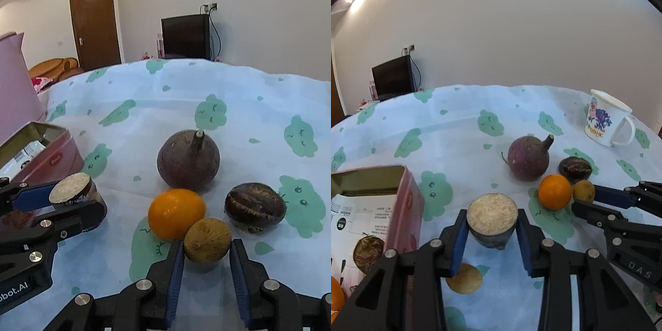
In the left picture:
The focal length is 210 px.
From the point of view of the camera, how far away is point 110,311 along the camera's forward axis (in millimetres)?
64

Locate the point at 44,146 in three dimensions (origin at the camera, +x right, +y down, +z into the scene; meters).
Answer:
(-0.196, -0.035, 0.290)

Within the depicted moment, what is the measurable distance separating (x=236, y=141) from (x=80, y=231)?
0.182 metres

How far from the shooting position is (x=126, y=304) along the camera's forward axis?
6.2cm

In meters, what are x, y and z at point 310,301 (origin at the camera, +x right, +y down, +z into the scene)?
(0.055, 0.053, 0.053)

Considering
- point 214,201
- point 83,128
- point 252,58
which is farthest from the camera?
point 252,58

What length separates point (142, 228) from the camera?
0.152 m

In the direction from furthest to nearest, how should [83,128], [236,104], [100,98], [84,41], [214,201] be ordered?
[84,41] > [100,98] > [83,128] > [236,104] > [214,201]

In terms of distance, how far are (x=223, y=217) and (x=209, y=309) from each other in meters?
0.070

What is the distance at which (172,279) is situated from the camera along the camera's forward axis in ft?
0.260

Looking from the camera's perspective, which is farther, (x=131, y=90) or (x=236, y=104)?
(x=131, y=90)

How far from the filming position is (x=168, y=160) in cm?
15.6

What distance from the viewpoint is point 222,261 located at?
12.1cm

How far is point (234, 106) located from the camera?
0.261 m

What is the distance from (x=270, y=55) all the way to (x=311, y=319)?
1.456m

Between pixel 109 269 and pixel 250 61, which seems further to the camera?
pixel 250 61

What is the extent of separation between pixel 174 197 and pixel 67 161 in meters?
0.139

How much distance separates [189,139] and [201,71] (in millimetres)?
183

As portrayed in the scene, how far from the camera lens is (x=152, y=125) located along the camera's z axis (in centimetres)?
27.1

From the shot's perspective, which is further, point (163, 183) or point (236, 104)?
point (236, 104)

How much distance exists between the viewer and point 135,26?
2786 mm

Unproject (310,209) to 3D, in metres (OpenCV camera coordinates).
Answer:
(0.117, 0.033, 0.135)

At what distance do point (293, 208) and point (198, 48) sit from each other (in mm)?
1748
